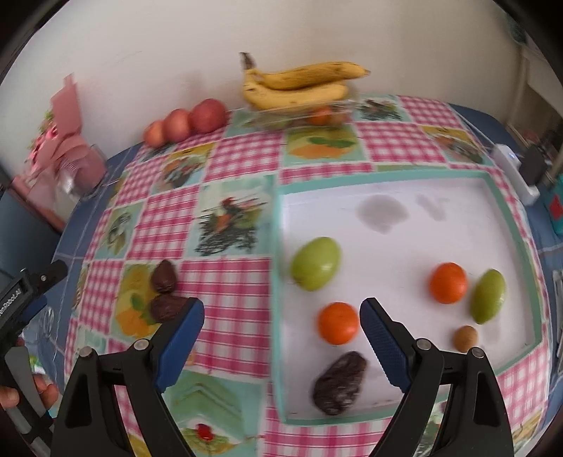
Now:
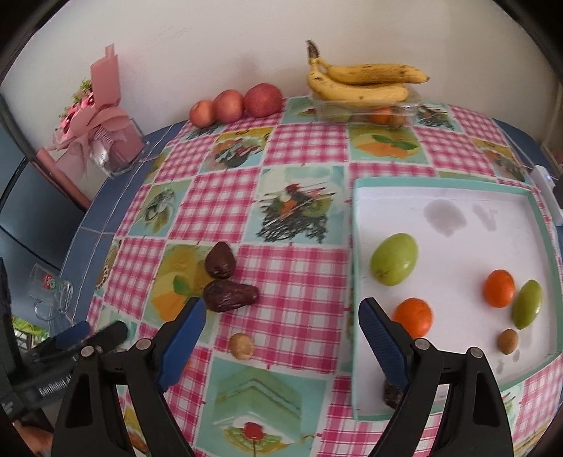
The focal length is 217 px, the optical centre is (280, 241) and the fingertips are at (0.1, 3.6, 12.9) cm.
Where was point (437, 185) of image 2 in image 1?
[372, 181]
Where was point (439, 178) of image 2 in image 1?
[376, 173]
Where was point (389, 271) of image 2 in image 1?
[306, 277]
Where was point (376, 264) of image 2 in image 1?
[295, 270]
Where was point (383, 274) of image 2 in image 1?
[299, 281]
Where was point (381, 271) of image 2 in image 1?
[297, 278]
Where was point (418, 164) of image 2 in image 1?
[353, 161]
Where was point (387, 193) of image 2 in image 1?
[314, 197]
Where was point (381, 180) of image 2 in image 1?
[309, 184]
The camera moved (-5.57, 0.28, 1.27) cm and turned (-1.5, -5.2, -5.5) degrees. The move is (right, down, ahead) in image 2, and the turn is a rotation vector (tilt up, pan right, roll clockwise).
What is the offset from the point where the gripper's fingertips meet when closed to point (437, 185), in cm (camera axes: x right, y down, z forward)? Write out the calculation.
Same point in image 1: (372, 181)
Lens distortion: too large to triangulate
Estimated depth: about 19.7 cm
Right of the camera: about 18.3 cm
Down from the camera: about -6.5 cm
Offset = (right, down, depth) - fingertips = (18.3, -6.5, 19.7) - (0.1, 3.6, 12.9) = (18.2, -10.1, 6.8) cm
Is that point where the fingertips would close? no
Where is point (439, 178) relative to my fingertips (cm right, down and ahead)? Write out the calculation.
Same point in image 1: (376, 173)
Lens distortion: too large to triangulate
Estimated depth: about 19.0 cm
Right of the camera: about 18.2 cm
Down from the camera: about -7.2 cm
Offset = (right, down, depth) - fingertips = (18.2, -7.2, 19.0) - (0.1, 3.6, 12.9) = (18.1, -10.8, 6.1) cm
Is that point where the fingertips would close? no
